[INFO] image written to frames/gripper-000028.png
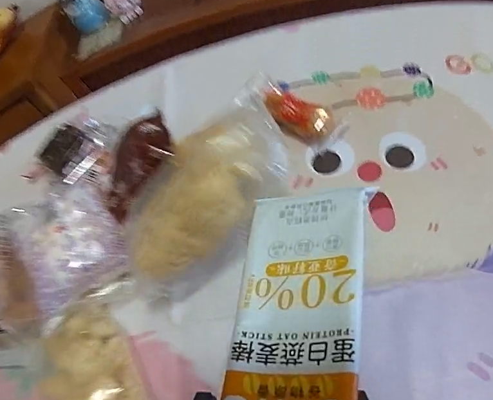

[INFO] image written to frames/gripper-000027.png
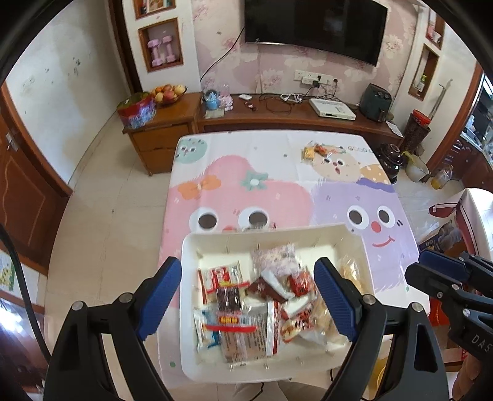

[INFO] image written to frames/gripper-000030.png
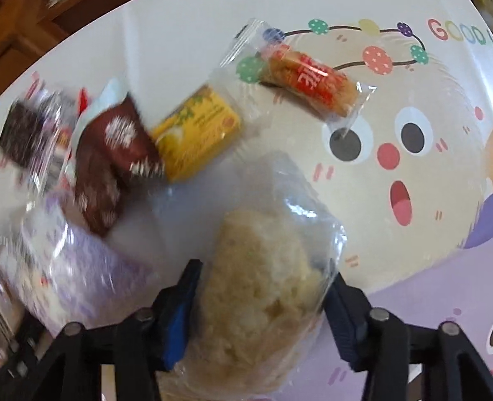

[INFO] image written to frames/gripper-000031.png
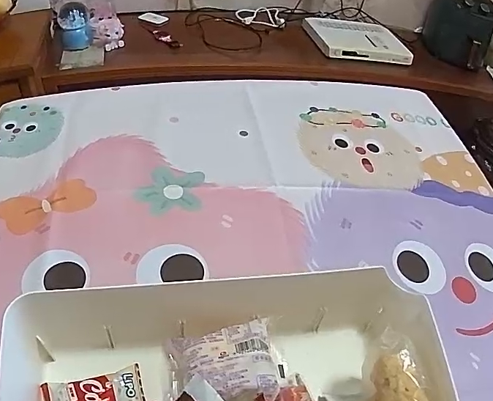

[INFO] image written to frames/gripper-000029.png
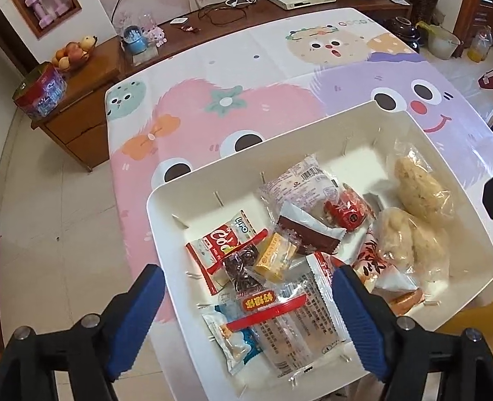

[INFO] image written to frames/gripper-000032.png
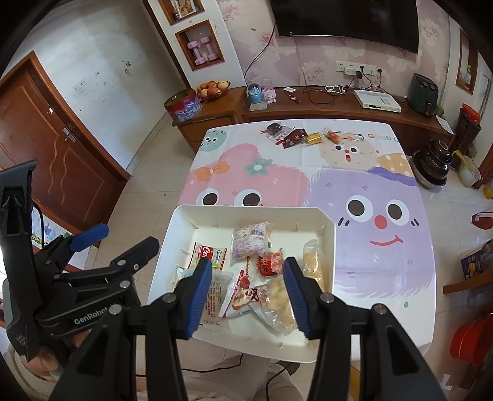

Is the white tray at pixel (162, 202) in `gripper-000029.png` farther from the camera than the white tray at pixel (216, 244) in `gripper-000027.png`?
no
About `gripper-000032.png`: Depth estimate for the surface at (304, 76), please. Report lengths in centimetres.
115.9 cm
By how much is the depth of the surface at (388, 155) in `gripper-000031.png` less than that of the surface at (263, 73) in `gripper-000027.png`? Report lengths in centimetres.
61.3 cm
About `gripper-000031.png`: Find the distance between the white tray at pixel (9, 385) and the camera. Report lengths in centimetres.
25.3 cm
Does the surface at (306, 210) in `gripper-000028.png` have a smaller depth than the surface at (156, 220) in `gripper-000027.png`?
yes
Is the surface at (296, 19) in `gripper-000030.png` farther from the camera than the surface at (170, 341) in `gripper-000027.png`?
no
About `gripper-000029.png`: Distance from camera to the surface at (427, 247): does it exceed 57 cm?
no
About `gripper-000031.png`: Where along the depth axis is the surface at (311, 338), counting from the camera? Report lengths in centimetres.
38.1 cm
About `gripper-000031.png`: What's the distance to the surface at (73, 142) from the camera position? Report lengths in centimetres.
52.5 cm
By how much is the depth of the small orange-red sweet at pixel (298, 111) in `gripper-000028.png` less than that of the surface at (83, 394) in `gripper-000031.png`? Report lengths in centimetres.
5.0 cm
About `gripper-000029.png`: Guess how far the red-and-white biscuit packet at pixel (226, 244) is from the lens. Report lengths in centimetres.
30.8 cm
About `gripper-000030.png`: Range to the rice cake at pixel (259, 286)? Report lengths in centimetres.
8.5 cm
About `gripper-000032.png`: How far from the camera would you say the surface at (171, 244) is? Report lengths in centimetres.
36.6 cm
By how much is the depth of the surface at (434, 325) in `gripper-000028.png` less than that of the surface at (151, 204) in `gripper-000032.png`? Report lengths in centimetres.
135.0 cm
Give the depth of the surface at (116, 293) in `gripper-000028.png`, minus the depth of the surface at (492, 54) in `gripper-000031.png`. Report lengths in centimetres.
-138.2 cm
